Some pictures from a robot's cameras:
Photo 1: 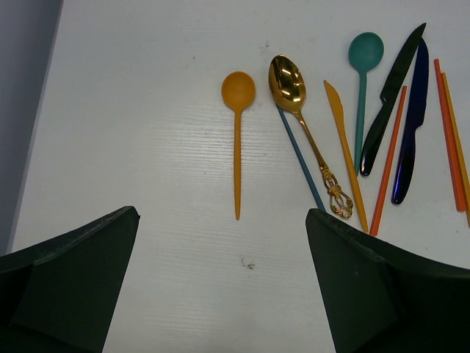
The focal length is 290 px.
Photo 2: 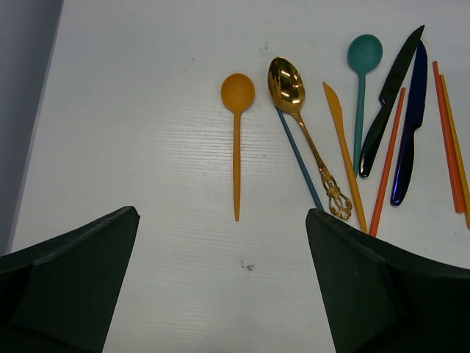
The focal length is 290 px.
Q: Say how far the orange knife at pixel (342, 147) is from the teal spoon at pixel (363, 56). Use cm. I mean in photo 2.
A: 11.6 cm
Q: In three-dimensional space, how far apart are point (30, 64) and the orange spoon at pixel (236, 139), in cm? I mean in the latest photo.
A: 30.2 cm
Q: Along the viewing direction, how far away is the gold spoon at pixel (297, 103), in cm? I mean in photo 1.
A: 33.7 cm
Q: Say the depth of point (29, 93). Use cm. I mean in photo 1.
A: 38.1 cm
